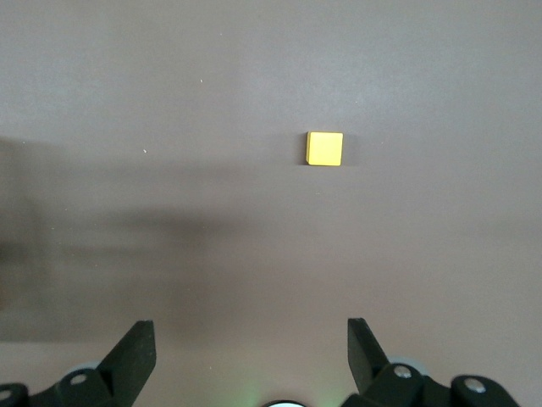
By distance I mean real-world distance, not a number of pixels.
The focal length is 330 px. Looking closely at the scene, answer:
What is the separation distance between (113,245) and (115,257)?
0.077 ft

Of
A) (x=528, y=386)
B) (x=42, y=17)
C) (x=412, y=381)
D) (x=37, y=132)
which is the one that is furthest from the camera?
(x=528, y=386)

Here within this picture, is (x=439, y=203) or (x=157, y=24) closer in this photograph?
(x=157, y=24)

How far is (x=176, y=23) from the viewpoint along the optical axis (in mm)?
509

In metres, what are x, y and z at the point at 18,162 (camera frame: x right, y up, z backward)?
(-0.443, 0.074, -0.564)

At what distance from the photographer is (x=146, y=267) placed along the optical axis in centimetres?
60.9

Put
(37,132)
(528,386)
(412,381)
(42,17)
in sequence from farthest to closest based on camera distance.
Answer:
1. (528,386)
2. (37,132)
3. (42,17)
4. (412,381)

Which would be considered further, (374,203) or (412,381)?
(374,203)

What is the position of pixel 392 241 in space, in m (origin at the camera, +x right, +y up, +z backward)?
(0.215, -0.066, -0.590)

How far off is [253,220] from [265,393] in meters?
0.37

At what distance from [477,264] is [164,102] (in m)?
0.62

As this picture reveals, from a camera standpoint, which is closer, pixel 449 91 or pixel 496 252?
pixel 449 91

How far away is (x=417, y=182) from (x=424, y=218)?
67 mm

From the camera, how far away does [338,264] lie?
1.976ft

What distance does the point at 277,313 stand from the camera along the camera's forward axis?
628 mm

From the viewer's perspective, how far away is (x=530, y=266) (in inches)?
23.52

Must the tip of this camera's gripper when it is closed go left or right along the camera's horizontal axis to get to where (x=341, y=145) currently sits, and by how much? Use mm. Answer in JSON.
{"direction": "right", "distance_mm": 117}

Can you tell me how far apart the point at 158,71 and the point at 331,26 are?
28.3 cm

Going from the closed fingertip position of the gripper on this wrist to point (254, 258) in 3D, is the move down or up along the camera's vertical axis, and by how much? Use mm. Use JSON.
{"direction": "down", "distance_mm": 38}

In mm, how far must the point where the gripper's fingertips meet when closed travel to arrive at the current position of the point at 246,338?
521

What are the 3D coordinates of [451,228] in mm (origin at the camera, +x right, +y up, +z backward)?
(320, -42, -583)

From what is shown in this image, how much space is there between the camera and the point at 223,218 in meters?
0.58

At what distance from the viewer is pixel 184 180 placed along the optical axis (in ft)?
1.86

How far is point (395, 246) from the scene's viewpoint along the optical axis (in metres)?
0.59

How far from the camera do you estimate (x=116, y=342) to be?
647 mm

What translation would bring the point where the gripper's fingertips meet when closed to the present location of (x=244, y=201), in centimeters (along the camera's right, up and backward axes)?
(-4.0, 6.6, -41.2)

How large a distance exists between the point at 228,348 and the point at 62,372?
0.35 m
